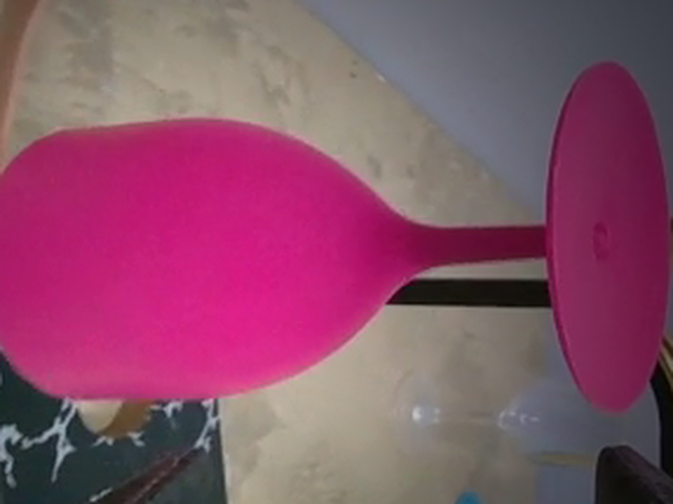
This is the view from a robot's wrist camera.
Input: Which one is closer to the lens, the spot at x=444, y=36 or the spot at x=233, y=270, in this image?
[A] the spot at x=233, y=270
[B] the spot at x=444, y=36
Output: [A] the spot at x=233, y=270
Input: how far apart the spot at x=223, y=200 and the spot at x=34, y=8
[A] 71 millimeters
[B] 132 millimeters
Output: [B] 132 millimeters
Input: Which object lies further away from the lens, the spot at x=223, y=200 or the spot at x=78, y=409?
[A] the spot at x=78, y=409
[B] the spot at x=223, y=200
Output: [A] the spot at x=78, y=409
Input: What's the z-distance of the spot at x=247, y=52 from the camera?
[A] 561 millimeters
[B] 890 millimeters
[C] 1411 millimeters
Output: [A] 561 millimeters
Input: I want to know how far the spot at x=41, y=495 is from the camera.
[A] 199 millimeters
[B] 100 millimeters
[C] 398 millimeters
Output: [C] 398 millimeters
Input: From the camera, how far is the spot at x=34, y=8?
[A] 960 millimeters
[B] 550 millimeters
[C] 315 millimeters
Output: [C] 315 millimeters
